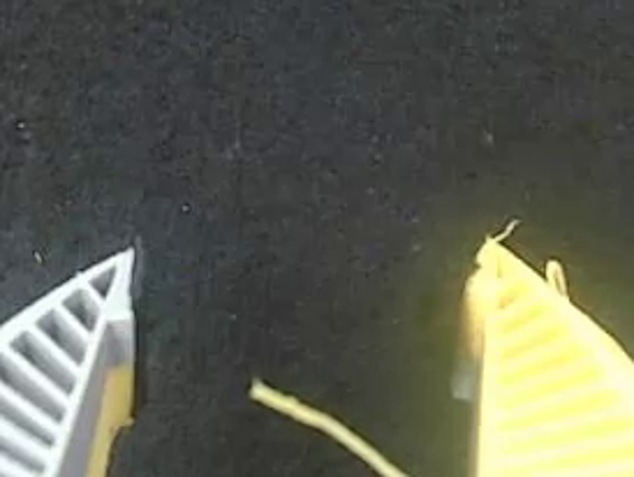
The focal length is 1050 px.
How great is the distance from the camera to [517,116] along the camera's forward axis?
0.205m

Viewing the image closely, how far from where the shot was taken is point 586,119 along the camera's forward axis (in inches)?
8.22

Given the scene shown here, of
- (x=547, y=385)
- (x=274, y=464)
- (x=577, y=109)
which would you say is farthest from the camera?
(x=577, y=109)

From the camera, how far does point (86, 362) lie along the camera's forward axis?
0.375ft

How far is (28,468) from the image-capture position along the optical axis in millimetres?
99

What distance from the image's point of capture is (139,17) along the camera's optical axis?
193mm

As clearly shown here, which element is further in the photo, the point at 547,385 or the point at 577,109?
the point at 577,109

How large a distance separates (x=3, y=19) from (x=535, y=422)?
4.86 inches

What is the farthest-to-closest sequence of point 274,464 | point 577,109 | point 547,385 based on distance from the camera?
point 577,109
point 274,464
point 547,385

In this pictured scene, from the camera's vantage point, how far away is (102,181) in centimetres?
18.1

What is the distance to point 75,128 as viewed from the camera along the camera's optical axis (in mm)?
183

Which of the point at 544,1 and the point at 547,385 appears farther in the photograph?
the point at 544,1

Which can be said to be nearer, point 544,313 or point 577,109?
point 544,313

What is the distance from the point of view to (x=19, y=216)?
0.175 m

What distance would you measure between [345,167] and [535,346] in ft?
0.253

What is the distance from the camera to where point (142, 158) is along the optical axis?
184 mm

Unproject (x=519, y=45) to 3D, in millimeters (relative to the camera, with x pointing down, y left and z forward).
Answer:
(-39, -41, 211)

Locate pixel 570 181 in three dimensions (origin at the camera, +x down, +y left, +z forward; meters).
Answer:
(-0.011, -0.048, 0.203)

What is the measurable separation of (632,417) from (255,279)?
8.5 centimetres

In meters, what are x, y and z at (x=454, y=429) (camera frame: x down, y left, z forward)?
(0.032, -0.023, 0.182)

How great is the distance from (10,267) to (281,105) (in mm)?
57
